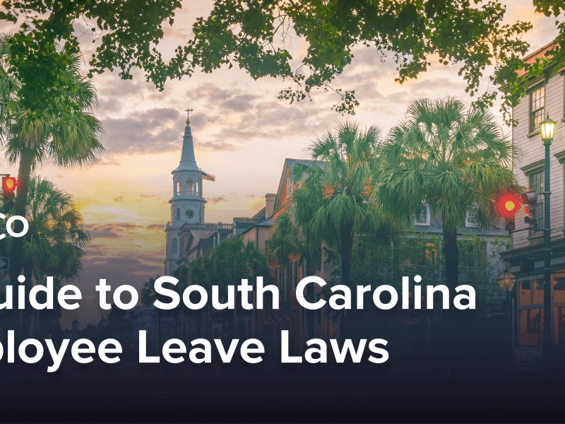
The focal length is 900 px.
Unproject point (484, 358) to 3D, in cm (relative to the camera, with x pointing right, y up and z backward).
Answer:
(613, -445, -2729)

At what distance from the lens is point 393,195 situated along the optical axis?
1214 inches

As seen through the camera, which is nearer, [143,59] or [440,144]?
[143,59]

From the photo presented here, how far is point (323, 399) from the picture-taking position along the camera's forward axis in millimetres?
15826

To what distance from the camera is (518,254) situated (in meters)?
32.6

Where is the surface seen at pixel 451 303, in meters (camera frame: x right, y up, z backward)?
(5.75, -3.11, -30.56)

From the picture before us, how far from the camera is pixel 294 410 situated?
14220mm

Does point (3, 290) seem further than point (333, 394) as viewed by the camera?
Yes

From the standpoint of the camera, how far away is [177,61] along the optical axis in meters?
16.7

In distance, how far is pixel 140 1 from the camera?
15069 millimetres

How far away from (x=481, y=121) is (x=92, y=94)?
13.2 metres

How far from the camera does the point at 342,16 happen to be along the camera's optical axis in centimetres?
1605

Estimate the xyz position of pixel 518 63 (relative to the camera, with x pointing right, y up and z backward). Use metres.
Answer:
(4.36, 2.74, -16.58)

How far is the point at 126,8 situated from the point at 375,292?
20.7 feet

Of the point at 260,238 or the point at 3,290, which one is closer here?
the point at 3,290

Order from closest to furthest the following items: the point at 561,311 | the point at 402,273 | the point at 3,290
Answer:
1. the point at 3,290
2. the point at 561,311
3. the point at 402,273

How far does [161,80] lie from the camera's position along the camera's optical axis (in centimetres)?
1664

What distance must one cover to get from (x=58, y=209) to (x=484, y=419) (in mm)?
37086

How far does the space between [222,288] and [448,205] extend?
1741 inches

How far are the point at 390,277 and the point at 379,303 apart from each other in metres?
35.3

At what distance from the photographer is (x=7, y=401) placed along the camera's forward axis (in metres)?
15.2

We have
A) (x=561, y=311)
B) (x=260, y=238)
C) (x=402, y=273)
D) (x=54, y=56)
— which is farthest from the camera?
(x=260, y=238)

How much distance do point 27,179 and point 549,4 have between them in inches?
799
